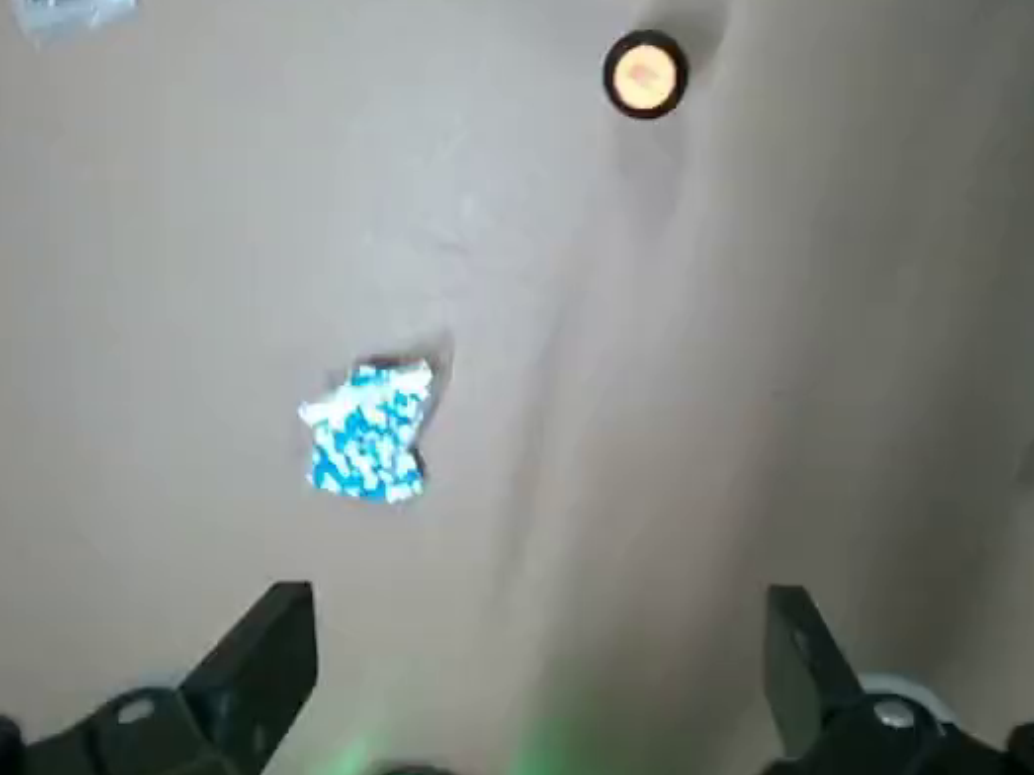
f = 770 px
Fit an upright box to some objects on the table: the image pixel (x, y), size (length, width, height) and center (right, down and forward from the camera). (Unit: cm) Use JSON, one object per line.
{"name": "blue and white packet", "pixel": [366, 431], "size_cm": [11.3, 8.8, 1.9], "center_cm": [-10.5, 2.5, 55.9]}

